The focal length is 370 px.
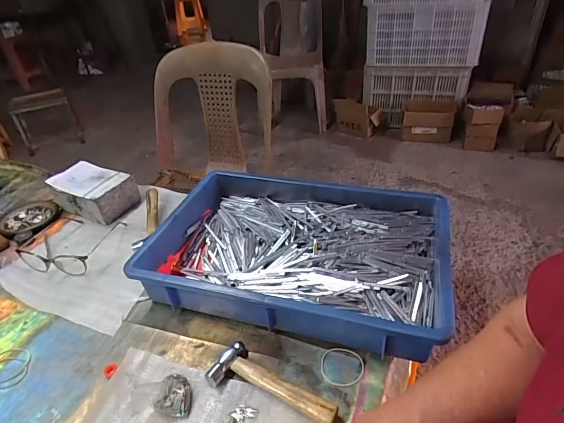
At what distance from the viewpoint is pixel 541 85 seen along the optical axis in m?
1.675

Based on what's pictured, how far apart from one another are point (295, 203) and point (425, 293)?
0.274 meters

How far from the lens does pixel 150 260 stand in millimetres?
551

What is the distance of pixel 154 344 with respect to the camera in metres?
0.503

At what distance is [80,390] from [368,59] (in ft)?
5.566

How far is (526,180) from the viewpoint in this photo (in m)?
1.477

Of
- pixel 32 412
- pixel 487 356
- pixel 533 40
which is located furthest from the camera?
pixel 533 40

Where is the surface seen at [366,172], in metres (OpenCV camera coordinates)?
(0.382, -0.177, 1.688)

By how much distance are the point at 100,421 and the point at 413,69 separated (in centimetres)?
168.3

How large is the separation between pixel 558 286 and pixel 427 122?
1.575 m

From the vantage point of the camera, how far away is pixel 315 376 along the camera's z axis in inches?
17.88

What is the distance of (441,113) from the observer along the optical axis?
1.679 metres

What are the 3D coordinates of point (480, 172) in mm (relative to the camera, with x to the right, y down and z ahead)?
(828, -164, 1560)

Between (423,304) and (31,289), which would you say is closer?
(423,304)

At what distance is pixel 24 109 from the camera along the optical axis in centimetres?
197.5

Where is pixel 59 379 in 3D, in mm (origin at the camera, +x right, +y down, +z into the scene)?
(-279, 211, 470)

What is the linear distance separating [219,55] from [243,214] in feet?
1.533

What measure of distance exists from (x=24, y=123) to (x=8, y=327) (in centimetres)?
192.8

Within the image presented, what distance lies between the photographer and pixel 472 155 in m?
1.652

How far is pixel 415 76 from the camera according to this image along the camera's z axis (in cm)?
166.9

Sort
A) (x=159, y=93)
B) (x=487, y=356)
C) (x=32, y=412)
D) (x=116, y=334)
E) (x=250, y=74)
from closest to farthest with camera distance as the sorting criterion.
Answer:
1. (x=487, y=356)
2. (x=32, y=412)
3. (x=116, y=334)
4. (x=250, y=74)
5. (x=159, y=93)

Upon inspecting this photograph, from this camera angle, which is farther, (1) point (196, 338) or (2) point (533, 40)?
(2) point (533, 40)
